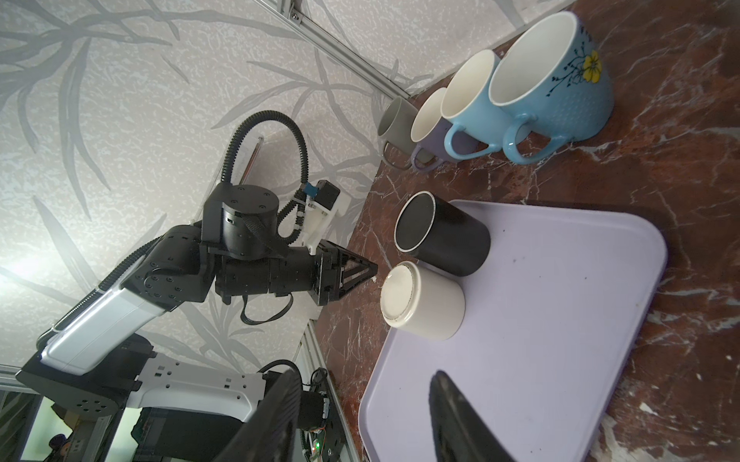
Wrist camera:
Would a small rightward shift of the gripper, as seen by the wrist camera, take it away from or toward the black mug @ (438,233)? Answer: Toward.
If the gripper slid straight sideways into the black mug @ (438,233), which side of the black mug @ (438,233), as the camera sees it, would not take the hit, right or left? Answer: Right.
Would you agree or disagree that, from the camera's view, the flower-painted blue mug @ (551,82) is not on the gripper's left? Answer: Agree.
Suppose the flower-painted blue mug @ (551,82) stays put and the gripper edges right from the camera's view. Does the gap between them shrink? Answer: Yes.
